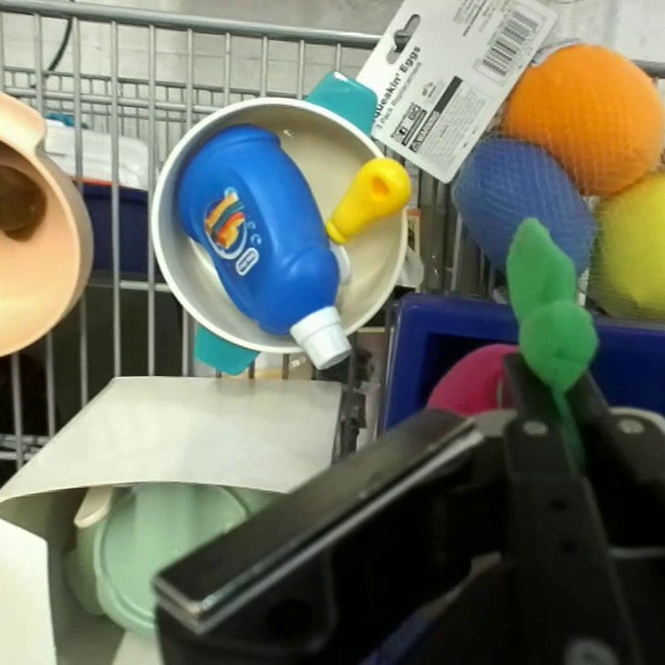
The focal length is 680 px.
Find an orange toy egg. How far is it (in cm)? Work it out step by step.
Location: (585, 110)
Opposite edges: (529, 67), (656, 165)
Span in pixels = √((656 − 529)² + (165 − 67)²) = 160 px
True span ≈ 8.2 cm
Depth = focal length × true span / span in pixels = 680 × 8.2 / 160 = 34.8 cm
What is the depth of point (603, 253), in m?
0.361
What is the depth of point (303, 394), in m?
0.386
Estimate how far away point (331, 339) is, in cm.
32.7
